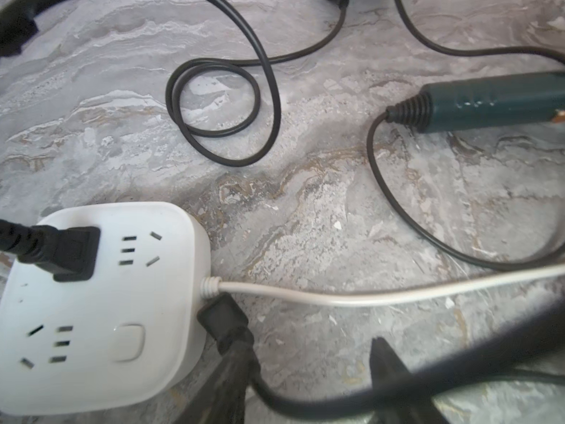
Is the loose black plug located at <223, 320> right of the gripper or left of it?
Left!
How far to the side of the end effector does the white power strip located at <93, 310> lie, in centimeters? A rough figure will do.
I'd say 11cm left.
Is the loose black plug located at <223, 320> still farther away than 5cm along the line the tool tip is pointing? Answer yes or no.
No.
